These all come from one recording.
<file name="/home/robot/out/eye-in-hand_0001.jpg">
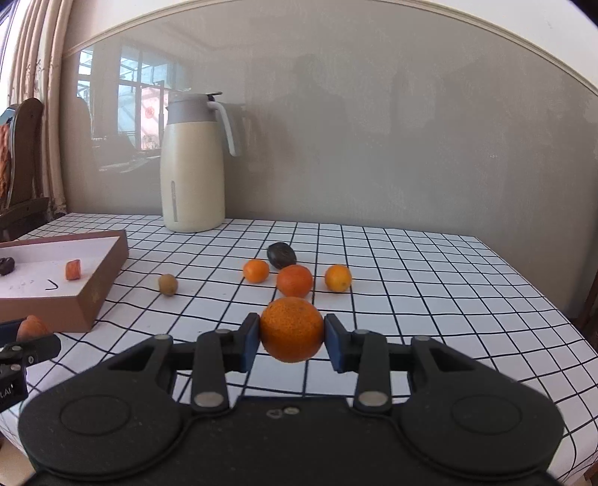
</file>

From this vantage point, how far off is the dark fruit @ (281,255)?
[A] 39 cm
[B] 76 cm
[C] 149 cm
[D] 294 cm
[A] 39 cm
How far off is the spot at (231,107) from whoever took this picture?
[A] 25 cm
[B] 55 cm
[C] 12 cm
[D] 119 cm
[B] 55 cm
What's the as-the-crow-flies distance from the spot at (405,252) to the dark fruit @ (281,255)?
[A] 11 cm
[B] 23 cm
[B] 23 cm
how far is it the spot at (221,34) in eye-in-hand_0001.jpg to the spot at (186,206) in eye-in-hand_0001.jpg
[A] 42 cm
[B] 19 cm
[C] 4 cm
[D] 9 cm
[A] 42 cm
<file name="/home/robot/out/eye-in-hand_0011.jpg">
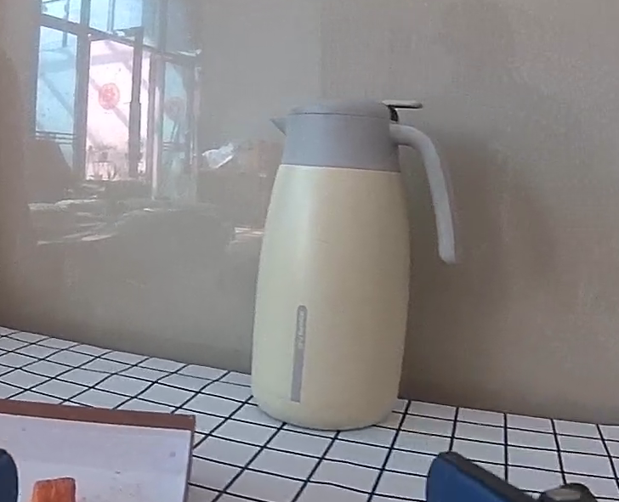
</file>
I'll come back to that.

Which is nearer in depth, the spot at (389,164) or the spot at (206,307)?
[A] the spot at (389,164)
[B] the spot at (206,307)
[A] the spot at (389,164)
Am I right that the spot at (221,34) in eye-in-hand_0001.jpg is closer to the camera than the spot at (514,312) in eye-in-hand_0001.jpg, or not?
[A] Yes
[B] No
[B] No
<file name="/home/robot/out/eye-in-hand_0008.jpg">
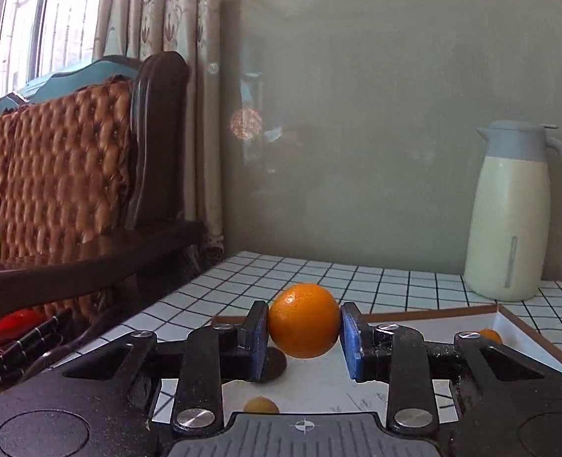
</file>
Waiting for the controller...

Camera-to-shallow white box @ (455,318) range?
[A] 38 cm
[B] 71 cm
[A] 38 cm
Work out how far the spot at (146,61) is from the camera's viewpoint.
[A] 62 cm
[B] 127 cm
[A] 62 cm
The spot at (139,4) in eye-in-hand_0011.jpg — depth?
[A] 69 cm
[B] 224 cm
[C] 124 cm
[A] 69 cm
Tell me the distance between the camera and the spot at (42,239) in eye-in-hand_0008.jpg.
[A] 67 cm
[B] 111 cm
[A] 67 cm
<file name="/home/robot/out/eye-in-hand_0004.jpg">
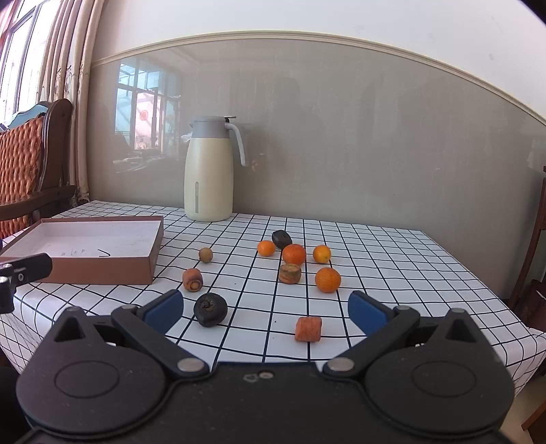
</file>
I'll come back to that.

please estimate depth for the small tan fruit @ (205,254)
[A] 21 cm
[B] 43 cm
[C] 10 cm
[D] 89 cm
[B] 43 cm
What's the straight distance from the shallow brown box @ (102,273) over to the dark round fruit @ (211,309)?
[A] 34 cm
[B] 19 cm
[B] 19 cm
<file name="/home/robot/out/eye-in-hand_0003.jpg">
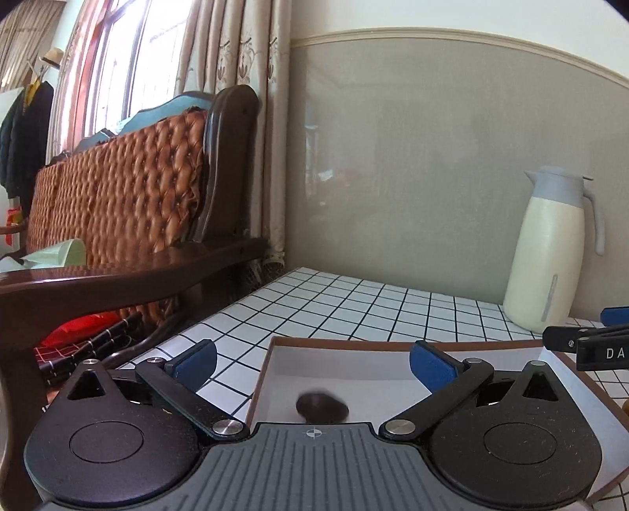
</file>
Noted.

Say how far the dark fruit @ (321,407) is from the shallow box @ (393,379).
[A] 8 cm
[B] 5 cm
[A] 8 cm
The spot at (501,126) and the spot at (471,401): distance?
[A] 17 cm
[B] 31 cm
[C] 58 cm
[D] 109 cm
[C] 58 cm
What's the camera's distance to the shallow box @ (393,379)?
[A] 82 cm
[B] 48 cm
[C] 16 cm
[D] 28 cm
[D] 28 cm
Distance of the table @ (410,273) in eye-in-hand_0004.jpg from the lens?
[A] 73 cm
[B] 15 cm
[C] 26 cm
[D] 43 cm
[D] 43 cm
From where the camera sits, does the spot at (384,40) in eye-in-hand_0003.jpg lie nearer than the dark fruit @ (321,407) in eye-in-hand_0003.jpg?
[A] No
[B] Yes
[A] No
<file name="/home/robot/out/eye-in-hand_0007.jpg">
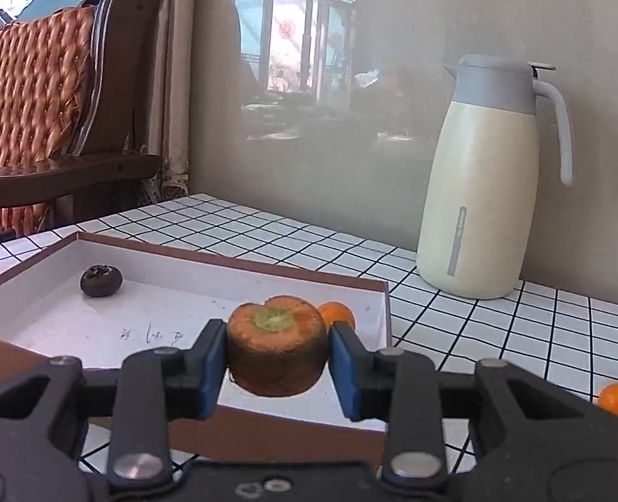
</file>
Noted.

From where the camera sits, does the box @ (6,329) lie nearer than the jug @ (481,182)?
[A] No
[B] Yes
[B] Yes
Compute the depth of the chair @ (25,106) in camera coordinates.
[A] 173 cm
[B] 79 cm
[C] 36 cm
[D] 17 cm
[B] 79 cm
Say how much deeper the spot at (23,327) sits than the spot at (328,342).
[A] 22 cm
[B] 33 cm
[A] 22 cm
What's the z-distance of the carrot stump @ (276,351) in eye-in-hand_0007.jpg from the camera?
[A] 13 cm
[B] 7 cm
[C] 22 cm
[A] 13 cm
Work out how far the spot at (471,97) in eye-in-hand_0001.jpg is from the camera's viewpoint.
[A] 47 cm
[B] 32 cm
[A] 47 cm
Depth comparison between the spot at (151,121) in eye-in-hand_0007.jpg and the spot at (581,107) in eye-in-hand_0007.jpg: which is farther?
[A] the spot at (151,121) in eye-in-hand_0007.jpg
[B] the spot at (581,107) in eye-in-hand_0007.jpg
[A] the spot at (151,121) in eye-in-hand_0007.jpg
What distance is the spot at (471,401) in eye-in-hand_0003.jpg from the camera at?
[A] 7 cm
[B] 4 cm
[A] 7 cm
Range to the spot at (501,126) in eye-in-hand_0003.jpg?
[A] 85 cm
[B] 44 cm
[B] 44 cm
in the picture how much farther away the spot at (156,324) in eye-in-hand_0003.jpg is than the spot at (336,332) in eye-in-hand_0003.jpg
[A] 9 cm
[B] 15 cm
[B] 15 cm
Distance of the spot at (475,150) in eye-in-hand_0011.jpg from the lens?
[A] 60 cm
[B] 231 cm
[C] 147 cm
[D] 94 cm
[A] 60 cm
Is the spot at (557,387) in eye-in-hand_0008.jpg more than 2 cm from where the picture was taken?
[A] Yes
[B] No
[A] Yes
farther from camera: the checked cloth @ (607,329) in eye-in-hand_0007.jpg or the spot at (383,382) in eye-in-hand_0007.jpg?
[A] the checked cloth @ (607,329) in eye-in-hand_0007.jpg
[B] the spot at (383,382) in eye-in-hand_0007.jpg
[A] the checked cloth @ (607,329) in eye-in-hand_0007.jpg
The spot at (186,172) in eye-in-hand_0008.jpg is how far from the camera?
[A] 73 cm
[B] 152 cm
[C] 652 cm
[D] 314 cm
[A] 73 cm
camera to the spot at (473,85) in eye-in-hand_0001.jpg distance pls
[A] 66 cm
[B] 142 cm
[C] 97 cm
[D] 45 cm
[D] 45 cm
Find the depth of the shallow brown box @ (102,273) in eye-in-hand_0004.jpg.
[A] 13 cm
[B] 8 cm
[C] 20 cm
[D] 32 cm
[D] 32 cm
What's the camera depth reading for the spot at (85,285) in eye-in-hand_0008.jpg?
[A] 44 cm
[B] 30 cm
[A] 44 cm
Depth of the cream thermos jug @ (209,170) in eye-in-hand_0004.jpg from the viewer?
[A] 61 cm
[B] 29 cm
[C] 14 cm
[A] 61 cm
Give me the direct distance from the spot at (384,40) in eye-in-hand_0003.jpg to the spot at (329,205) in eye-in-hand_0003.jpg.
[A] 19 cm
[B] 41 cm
[B] 41 cm
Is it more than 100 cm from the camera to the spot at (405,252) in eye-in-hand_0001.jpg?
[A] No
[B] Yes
[A] No
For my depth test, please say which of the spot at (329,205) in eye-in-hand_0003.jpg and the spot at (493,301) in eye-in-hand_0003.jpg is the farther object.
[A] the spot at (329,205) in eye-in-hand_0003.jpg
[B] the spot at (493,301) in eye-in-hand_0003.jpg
[A] the spot at (329,205) in eye-in-hand_0003.jpg
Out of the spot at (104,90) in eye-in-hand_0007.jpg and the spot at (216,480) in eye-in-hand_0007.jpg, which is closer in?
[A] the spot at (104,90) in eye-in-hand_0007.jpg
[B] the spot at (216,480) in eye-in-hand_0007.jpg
[B] the spot at (216,480) in eye-in-hand_0007.jpg
